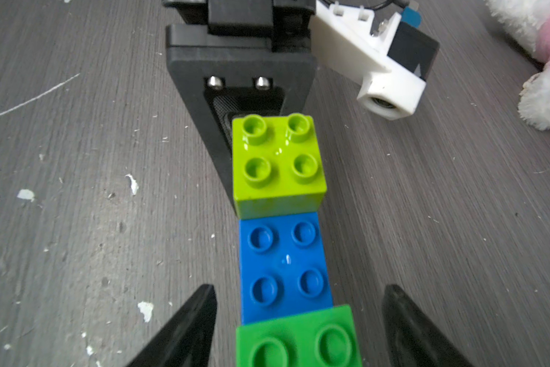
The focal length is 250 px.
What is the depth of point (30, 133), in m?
0.178
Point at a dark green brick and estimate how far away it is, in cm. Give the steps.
Pixel: (297, 346)
Edges: (236, 339), (356, 339)
Size in the image = 356 - 236 = 120 px
Physical size ≈ 3.2 cm
Distance = focal length × physical size / size in the image = 250 × 3.2 / 120 = 6.7 cm
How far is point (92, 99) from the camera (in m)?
0.197
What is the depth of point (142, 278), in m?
0.149
